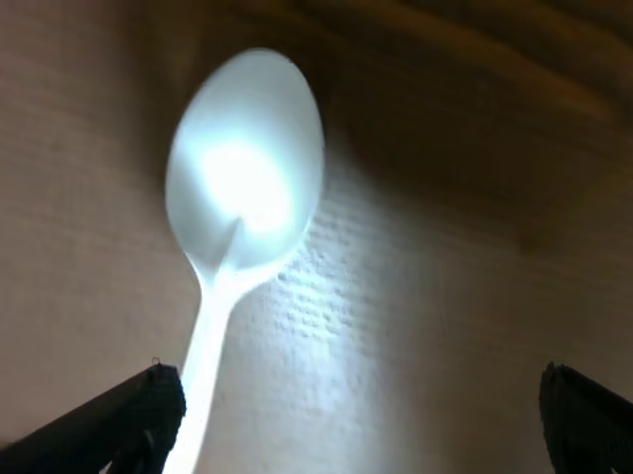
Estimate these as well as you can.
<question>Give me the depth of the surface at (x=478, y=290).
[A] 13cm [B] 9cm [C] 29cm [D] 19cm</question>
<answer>A</answer>
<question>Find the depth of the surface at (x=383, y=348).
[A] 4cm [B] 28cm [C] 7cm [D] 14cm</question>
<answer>D</answer>
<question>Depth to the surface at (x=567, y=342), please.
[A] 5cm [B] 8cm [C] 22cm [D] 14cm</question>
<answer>D</answer>
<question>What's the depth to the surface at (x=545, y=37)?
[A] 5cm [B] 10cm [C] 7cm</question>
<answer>B</answer>
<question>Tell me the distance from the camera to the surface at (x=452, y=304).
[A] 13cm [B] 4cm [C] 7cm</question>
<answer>A</answer>
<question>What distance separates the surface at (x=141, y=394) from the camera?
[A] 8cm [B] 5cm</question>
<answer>A</answer>
